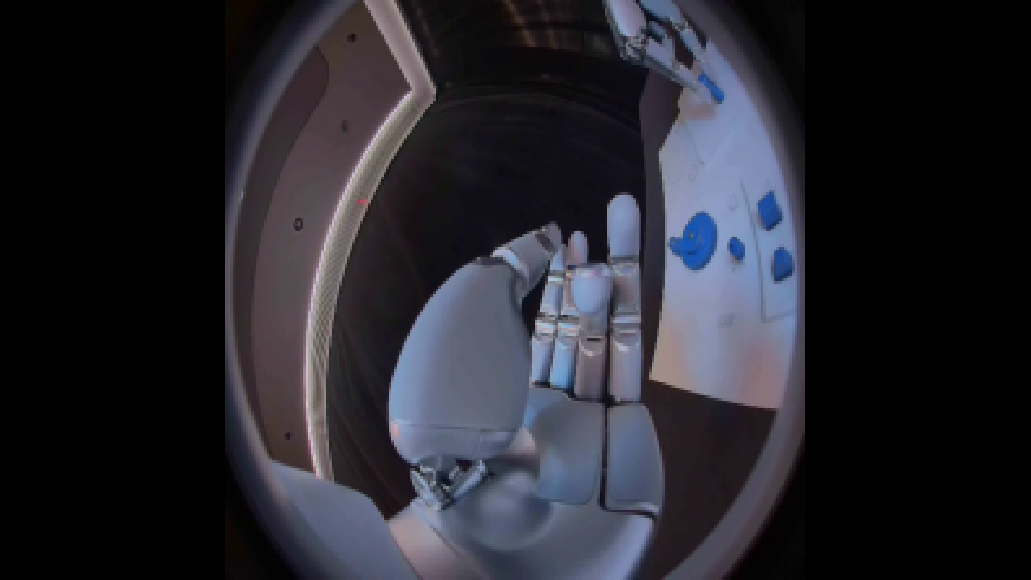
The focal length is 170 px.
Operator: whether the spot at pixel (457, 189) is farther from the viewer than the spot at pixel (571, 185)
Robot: yes
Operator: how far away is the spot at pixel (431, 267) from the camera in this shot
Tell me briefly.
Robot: 661 millimetres from the camera.
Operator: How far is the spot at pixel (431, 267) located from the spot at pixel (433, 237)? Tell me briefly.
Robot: Roughly 118 millimetres.
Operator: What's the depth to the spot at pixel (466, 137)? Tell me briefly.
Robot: Somewhere near 774 millimetres.
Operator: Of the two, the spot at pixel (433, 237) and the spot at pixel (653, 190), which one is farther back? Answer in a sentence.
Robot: The spot at pixel (433, 237) is farther.
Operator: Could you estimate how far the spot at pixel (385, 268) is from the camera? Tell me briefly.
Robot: Approximately 731 millimetres.
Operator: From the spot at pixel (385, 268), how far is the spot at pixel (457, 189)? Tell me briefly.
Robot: Close to 527 millimetres.
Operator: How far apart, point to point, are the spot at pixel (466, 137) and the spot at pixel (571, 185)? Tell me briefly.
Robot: 661 millimetres
